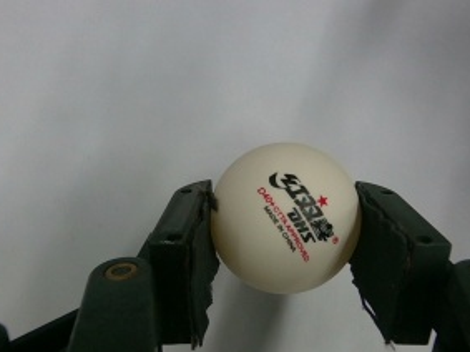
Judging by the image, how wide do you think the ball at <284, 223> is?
The physical width of the ball at <284, 223> comes out to 1.3 inches.
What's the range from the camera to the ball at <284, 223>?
From where the picture was taken, the ball at <284, 223> is about 2.8 inches away.
